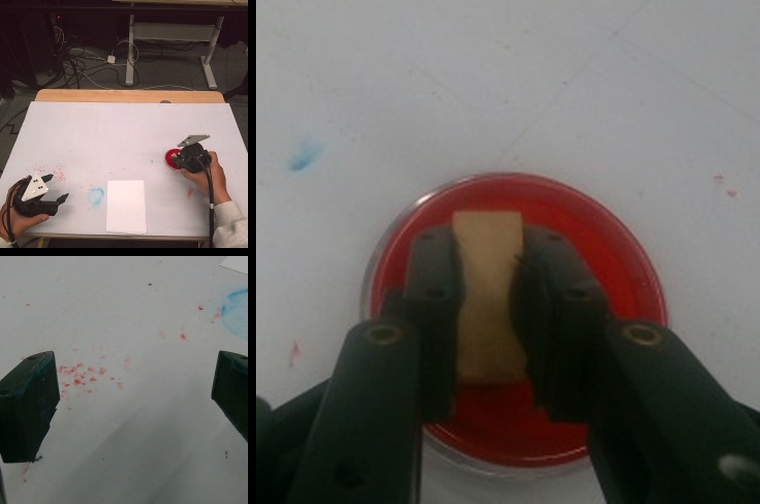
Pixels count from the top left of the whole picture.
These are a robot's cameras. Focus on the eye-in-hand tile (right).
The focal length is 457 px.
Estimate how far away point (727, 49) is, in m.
0.18
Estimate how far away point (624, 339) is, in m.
0.07
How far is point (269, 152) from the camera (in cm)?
14.3
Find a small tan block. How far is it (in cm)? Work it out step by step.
Position in the image: (487, 292)
Opposite edges: (487, 210), (490, 382)
Apparent size = √((490 − 487)² + (382 − 210)²) = 172 px
Real size ≈ 3.7 cm
Depth = focal length × real size ÷ apparent size = 457 × 3.7 ÷ 172 = 9.8 cm
